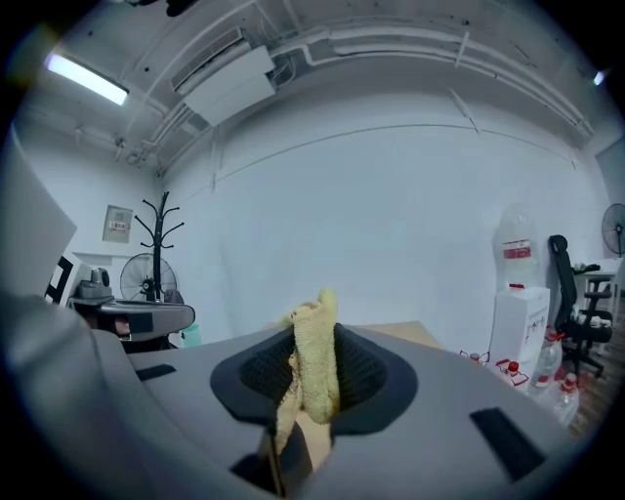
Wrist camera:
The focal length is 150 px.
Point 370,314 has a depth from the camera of 87 centimetres.
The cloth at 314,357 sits 9 centimetres from the camera.
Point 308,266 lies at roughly 103 centimetres from the camera.
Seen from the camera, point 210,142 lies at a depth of 158 centimetres.
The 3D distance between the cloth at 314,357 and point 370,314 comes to 93 centimetres.
